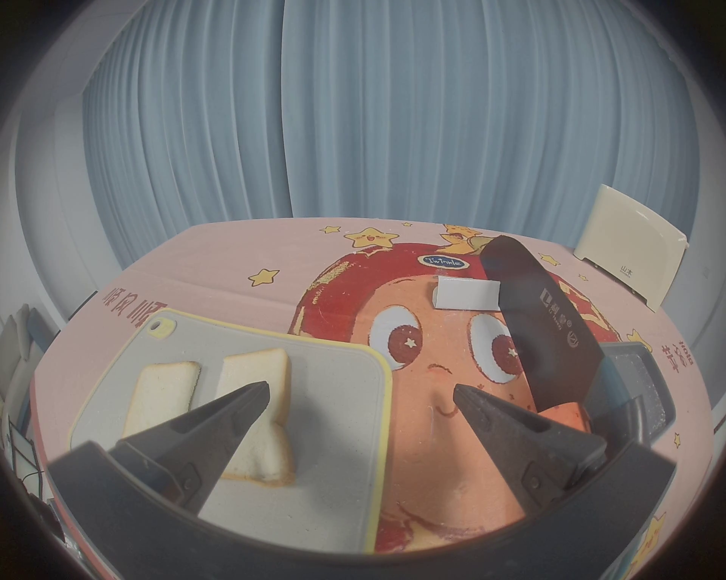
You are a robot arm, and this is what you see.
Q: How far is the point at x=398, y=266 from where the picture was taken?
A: It's about 23.0 cm away.
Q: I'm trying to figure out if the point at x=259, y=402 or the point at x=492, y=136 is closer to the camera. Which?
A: The closer one is the point at x=259, y=402.
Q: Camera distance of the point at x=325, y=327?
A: It's about 15.4 cm away.
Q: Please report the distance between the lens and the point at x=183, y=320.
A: It's 15.3 cm away.
